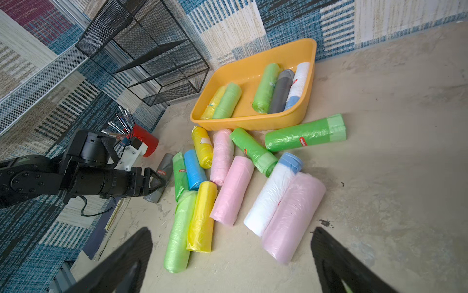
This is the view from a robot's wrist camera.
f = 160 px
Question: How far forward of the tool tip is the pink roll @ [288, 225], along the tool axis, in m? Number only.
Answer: 0.111

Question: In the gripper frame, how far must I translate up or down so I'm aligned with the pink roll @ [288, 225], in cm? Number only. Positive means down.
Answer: +12.5

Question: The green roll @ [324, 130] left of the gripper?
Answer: no

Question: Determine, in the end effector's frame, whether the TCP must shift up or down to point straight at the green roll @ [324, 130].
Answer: down

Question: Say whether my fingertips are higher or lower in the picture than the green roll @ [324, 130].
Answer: lower

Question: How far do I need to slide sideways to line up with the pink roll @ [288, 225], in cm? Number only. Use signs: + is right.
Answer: +8.6

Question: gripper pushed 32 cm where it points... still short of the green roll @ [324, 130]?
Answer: no

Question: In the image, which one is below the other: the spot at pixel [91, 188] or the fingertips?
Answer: the fingertips

